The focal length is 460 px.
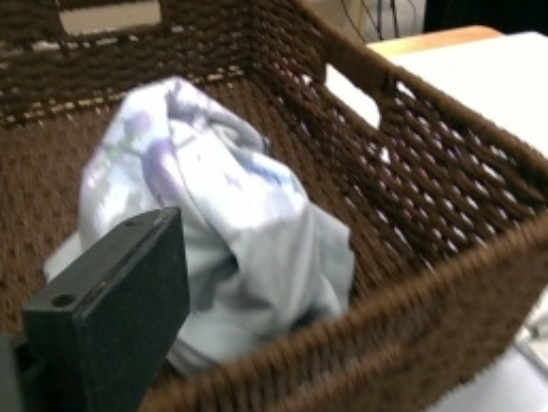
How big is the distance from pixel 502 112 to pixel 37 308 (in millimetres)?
487

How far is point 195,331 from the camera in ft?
0.662

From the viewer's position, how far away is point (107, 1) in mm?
400

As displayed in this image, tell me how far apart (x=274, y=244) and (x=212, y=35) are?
1.025 feet

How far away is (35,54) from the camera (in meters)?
0.401

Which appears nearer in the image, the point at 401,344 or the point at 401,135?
the point at 401,344

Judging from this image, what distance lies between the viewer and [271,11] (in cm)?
40.9

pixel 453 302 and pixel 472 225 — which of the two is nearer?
pixel 453 302

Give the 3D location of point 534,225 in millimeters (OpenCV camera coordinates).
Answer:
(95, 7, 159)

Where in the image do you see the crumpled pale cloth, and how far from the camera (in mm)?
(216, 212), 203 mm

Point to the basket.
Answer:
[429,299]

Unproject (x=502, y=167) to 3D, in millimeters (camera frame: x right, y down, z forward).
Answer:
(113, -19, 218)

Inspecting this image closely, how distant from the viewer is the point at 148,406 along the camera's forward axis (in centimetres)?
11.6

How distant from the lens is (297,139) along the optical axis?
16.11 inches

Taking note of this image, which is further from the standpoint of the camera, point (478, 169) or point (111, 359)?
point (478, 169)

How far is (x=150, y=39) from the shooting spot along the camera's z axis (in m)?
0.431

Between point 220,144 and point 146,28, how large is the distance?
24.8cm

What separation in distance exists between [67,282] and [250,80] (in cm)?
43.9

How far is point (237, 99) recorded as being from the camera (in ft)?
1.512
